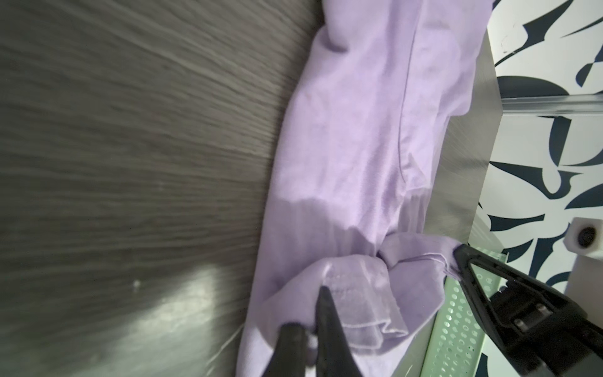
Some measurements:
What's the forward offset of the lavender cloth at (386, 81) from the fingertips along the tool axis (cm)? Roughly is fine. 7 centimetres.
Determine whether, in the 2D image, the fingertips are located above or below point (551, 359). The fingertips appear above point (551, 359) in the 2D image.
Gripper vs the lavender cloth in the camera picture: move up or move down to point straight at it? Up, toward the lavender cloth.
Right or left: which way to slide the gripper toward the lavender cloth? right
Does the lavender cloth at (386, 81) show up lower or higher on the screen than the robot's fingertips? In the image, the lavender cloth at (386, 81) appears higher than the robot's fingertips.
